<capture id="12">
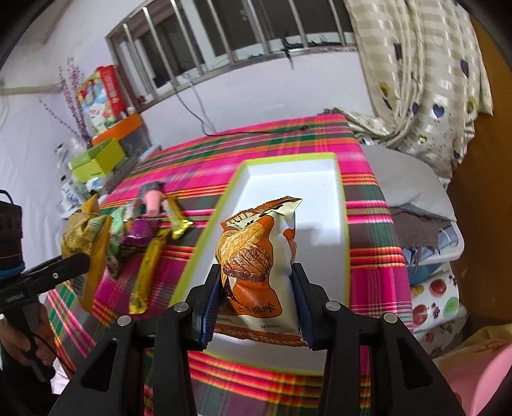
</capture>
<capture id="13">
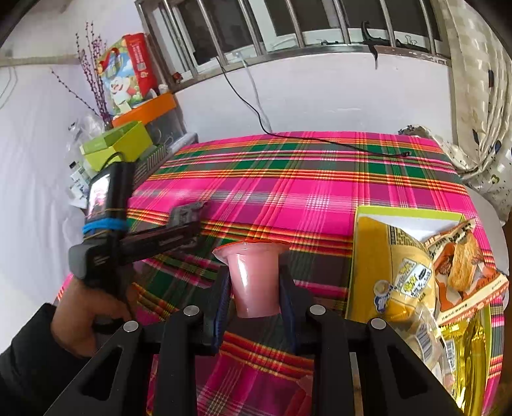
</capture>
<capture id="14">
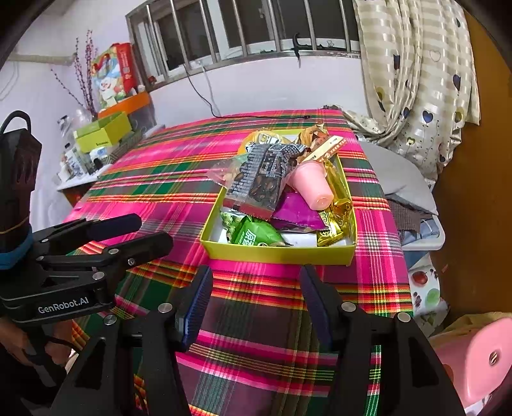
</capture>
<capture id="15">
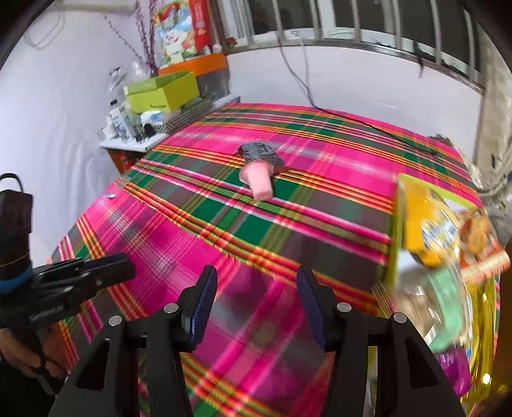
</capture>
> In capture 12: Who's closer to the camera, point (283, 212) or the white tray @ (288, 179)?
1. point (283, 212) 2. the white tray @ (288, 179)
1.
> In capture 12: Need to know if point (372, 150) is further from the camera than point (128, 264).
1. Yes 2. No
1.
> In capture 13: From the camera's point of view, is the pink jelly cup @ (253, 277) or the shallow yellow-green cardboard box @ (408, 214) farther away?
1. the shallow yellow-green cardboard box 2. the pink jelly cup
1.
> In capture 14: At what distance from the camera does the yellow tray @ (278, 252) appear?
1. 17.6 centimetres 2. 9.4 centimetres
1.
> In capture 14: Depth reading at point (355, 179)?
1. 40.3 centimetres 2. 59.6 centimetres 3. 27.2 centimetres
3.
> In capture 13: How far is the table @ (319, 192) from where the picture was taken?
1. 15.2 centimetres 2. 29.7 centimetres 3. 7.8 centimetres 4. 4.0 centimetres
2.
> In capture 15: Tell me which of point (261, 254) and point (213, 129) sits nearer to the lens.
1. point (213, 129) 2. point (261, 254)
2.
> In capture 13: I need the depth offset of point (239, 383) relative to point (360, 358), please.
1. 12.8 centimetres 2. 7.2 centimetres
2.
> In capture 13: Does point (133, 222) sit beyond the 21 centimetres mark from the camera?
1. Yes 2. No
1.
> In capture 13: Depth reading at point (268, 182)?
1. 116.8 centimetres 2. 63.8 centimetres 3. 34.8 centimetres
3.
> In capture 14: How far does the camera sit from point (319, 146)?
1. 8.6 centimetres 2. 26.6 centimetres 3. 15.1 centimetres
2.
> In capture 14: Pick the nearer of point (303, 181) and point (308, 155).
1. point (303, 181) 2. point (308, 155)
1.
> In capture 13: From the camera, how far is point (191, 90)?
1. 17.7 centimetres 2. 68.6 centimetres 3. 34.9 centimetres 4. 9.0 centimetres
2.
